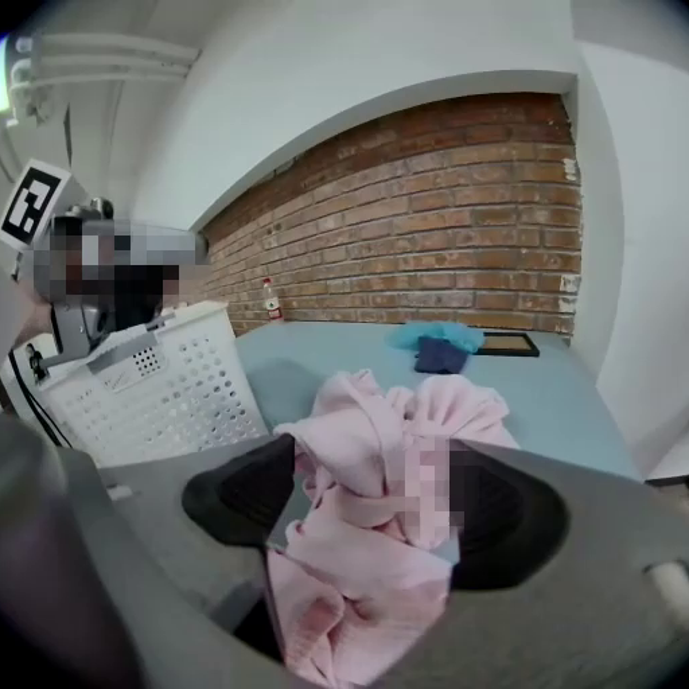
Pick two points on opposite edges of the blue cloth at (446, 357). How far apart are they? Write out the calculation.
Actual size ≈ 9.9 cm
Edges: (419, 354), (464, 360)
Size in the image = √((464 - 419)² + (360 - 354)²) = 45 px
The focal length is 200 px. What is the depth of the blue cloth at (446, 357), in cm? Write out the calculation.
Distance = focal length × actual size / size in the image = 200 × 9.9 / 45 = 44.0 cm
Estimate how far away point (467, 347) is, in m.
0.431
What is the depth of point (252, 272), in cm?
101.2
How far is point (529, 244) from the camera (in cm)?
43.0
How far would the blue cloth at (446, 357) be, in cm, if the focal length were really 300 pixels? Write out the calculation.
Distance = focal length × actual size / size in the image = 300 × 9.9 / 45 = 66.0 cm
